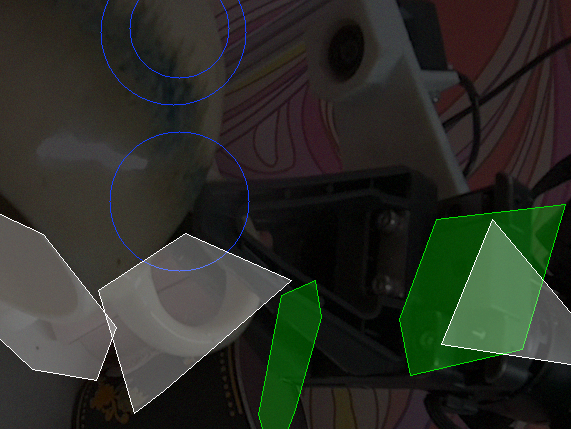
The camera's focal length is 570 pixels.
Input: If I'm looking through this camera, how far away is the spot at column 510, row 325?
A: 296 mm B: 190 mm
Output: B
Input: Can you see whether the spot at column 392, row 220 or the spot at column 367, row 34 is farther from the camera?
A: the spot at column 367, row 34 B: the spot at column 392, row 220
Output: A
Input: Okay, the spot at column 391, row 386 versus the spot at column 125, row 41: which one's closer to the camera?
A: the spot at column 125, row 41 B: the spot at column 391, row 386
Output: A
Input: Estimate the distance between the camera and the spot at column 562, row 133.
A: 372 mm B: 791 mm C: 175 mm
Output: B
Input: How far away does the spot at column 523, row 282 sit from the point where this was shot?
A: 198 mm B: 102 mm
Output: A
